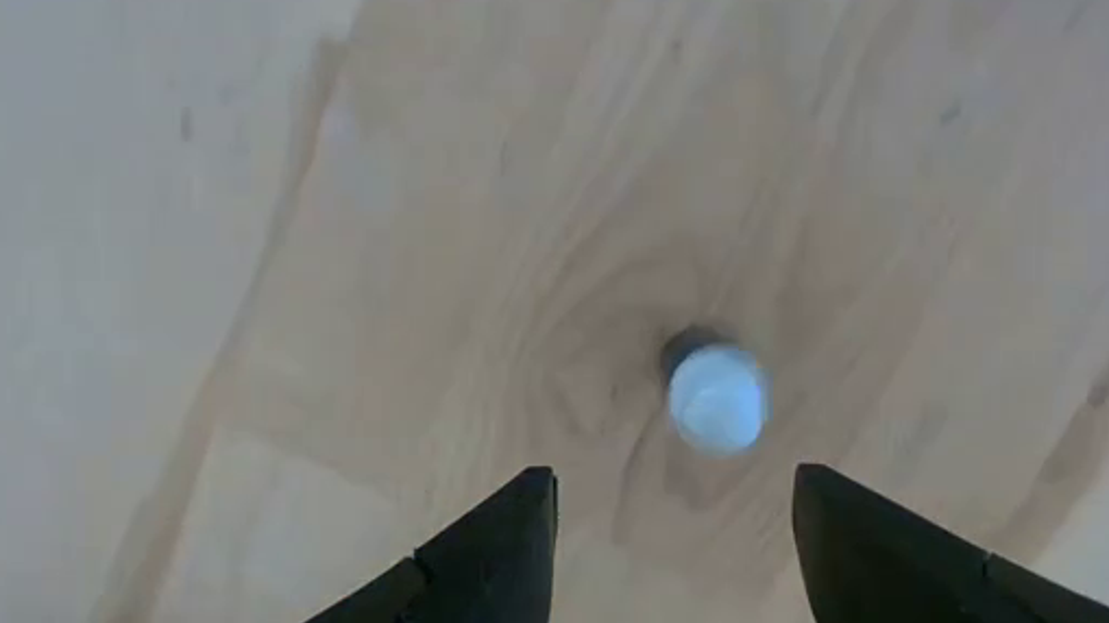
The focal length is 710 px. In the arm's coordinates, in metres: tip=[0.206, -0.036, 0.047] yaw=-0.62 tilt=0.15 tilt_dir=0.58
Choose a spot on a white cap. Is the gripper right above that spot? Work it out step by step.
White cap: pixel (715, 395)
Where the gripper would land: (636, 397)
Error right in the image ~ 0.012 m
Error up in the image ~ 0.009 m
Image right, in the arm's axes = (cos(yaw), sin(yaw)) = (cos(-0.62), sin(-0.62)) = (0.814, -0.581)
Image up, in the arm's axes = (-sin(yaw), cos(yaw)) = (0.581, 0.814)
Move = error right * image right + error up * image up = 0.012 * (0.814, -0.581) + 0.009 * (0.581, 0.814) = (0.015, 0.000) m
New position = tip + move = (0.206, -0.036) + (0.015, 0.000) = (0.221, -0.036) m
Distance to move = sqrt(0.015**2 + 0.000**2) = 0.015 m
Lined up (within 0.02 m)? 0.015 < 0.02, so yes
